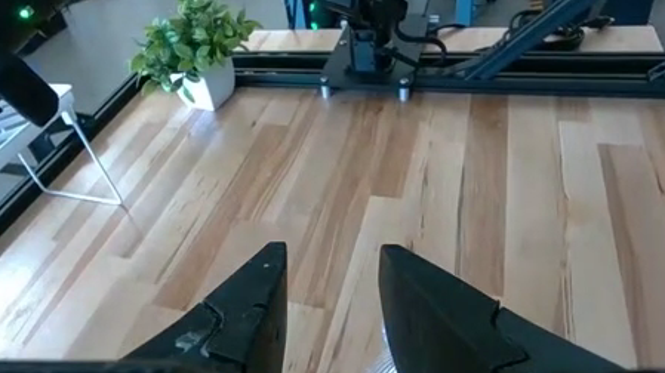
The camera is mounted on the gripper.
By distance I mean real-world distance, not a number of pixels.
point x=62, y=79 distance from point x=664, y=48: 2919 millimeters
farther one between point x=399, y=30 and point x=62, y=79: point x=62, y=79
point x=646, y=17 camera depth: 2001 millimeters
closer to camera (point x=664, y=48 vs point x=483, y=136): point x=483, y=136
closer one (point x=530, y=295, point x=428, y=111): point x=530, y=295
point x=530, y=295 to point x=428, y=111 straight line: 284 millimeters
